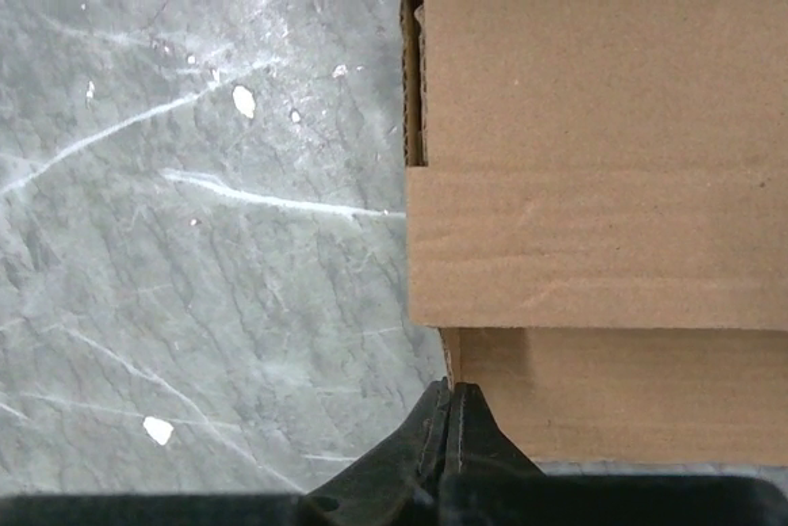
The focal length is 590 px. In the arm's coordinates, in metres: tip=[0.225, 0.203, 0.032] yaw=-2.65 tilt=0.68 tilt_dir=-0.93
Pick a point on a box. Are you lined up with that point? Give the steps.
Box: pixel (725, 182)
Going straight down, the gripper lands at: (469, 371)
Offset right in the picture ≈ 0.053 m
Offset up in the picture ≈ 0.051 m
Picture right, in the arm's axes = (cos(yaw), sin(yaw)) = (cos(-2.65), sin(-2.65)) = (-0.882, -0.472)
Picture up, in the arm's axes = (-sin(yaw), cos(yaw)) = (0.472, -0.882)
Move = offset right · picture right + offset up · picture up = 0.053 · (-0.882, -0.472) + 0.051 · (0.472, -0.882) = (-0.023, -0.070) m
New position = tip + move = (0.225, 0.203) + (-0.023, -0.070) = (0.202, 0.133) m
Length of the move = √((-0.023)² + (-0.070)²) = 0.074 m
Lined up (within 0.02 m)? 0.074 ≥ 0.02, so no
